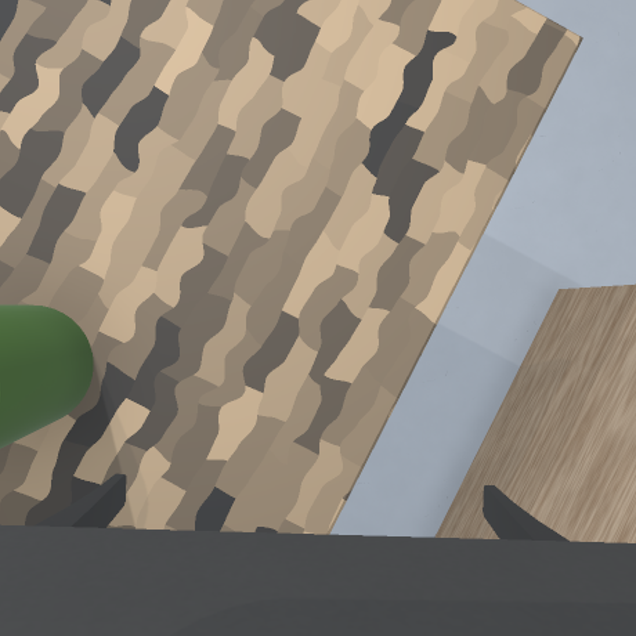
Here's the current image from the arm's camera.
point [285, 262] z-depth:
34 cm
the mug at [21, 369] or point [622, 495] in front:
the mug at [21, 369]
spatial distance point [622, 495] to the mug at [21, 369]:
58 cm
measured depth of point [367, 47]:
34 cm
